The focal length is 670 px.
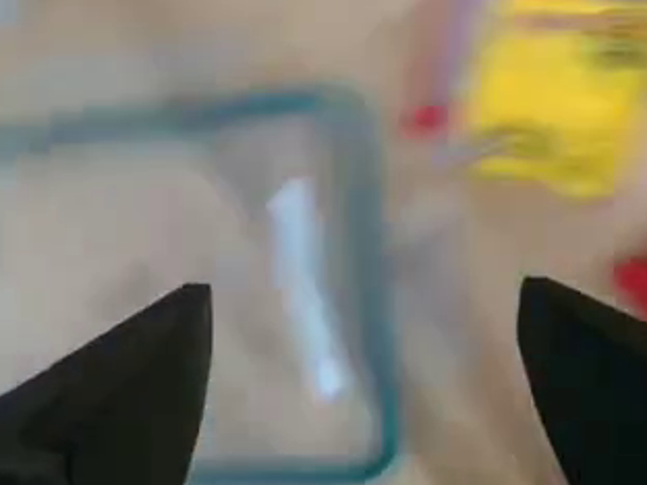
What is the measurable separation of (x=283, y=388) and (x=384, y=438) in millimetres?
50

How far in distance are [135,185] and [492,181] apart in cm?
15.6

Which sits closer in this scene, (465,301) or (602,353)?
(602,353)

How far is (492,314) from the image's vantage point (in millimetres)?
284

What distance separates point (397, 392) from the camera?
300 millimetres

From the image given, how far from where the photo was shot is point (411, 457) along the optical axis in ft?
1.001

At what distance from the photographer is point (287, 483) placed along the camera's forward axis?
1.046ft

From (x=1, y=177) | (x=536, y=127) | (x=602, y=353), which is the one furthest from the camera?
(x=1, y=177)

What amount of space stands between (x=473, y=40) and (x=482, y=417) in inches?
6.23

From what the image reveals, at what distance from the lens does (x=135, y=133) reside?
0.972 ft

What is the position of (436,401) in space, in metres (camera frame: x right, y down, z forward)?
(0.049, 0.068, 0.298)

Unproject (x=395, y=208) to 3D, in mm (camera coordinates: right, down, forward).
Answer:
(30, -15, 283)

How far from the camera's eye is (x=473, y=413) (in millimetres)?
296

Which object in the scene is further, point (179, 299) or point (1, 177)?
point (1, 177)

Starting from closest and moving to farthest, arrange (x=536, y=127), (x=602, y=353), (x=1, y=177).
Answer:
(x=602, y=353) < (x=536, y=127) < (x=1, y=177)

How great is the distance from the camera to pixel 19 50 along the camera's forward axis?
0.298m

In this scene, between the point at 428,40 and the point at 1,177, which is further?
the point at 1,177

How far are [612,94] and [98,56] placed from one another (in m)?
0.215

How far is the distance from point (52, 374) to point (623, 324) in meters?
0.069

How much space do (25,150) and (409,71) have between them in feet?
0.588

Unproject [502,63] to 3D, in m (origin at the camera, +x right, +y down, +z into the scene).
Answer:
(0.069, -0.070, 0.257)

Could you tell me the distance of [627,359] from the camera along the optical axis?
3.05 inches

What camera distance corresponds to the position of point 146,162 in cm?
29.8
